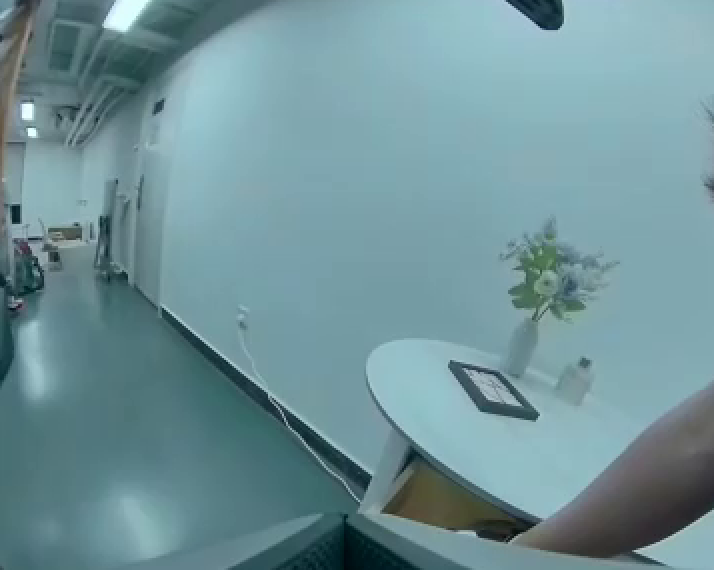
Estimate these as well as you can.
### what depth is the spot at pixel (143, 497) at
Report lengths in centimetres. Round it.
71 cm

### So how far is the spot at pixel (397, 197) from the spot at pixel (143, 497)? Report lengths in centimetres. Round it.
133 cm

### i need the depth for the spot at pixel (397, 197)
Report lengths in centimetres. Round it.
100 cm

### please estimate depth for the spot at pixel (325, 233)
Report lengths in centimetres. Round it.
117 cm

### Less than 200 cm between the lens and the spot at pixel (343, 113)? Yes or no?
Yes

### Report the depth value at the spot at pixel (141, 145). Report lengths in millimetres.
2585 mm

